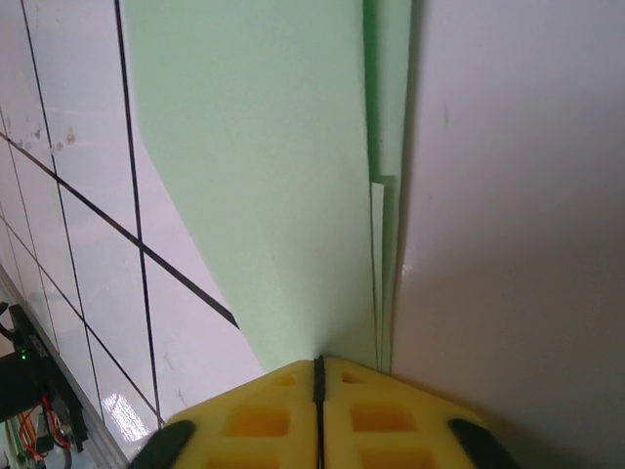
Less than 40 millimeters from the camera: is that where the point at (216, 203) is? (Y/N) N.
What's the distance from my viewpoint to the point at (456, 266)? The point at (456, 266) sits about 65 millimeters away.
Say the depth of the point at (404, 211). It's roughly 69 millimeters from the lens.
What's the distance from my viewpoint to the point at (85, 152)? It's roughly 171 millimeters from the lens.
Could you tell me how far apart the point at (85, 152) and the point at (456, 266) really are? Best guess: 170 millimeters.
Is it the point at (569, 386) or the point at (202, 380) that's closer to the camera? The point at (569, 386) is closer to the camera.
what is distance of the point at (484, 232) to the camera The camera is 61 millimeters from the point at (484, 232).
